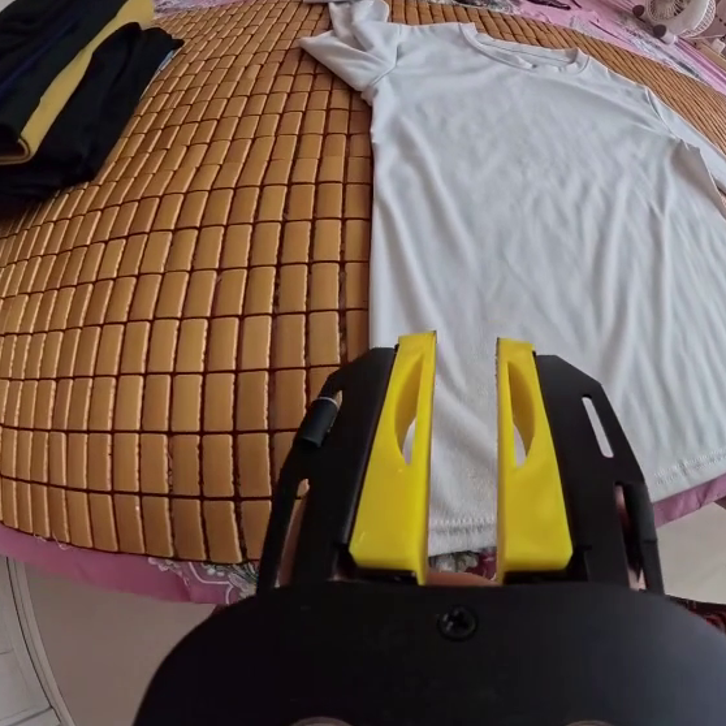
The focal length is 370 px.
(1) Say the depth of the white long sleeve shirt near (547, 220). Answer in m. Just the number.
Solution: 0.314
(2) Say the depth of the bamboo mat near (181, 245). Answer in m. Just the number.
Solution: 0.317
(3) Say the depth of pixel (543, 8). Answer in m. Just the number.
Solution: 0.584
(4) Say the depth of pixel (381, 474). Answer in m. Just the number.
Solution: 0.079
(5) Say the depth of pixel (266, 85). Answer in m. Just the number.
Solution: 0.404
